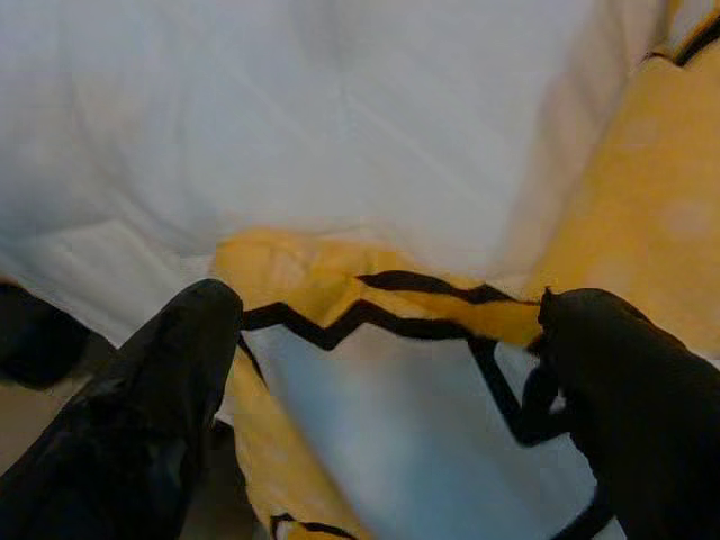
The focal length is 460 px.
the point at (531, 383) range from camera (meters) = 0.130
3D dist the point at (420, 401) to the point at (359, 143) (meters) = 0.088
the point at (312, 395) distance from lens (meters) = 0.152
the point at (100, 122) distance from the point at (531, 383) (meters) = 0.174
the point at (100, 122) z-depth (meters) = 0.165
